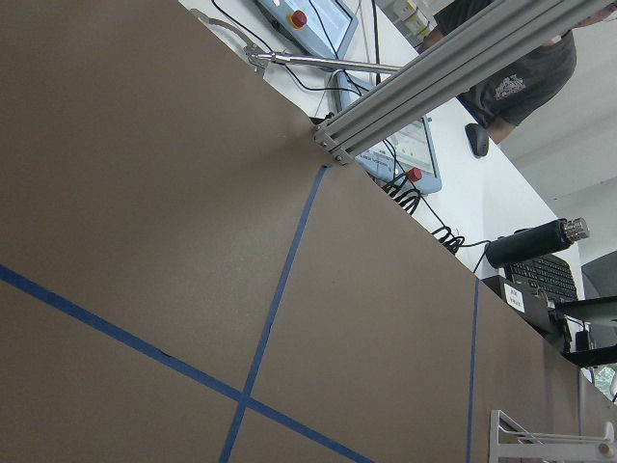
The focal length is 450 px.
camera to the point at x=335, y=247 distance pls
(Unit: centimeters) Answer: Estimated at 61.2 cm.
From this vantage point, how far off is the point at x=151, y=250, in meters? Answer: About 0.438 m from the camera.
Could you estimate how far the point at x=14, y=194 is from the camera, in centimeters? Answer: Roughly 37.4 cm.
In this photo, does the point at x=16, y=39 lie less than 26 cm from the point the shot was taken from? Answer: No
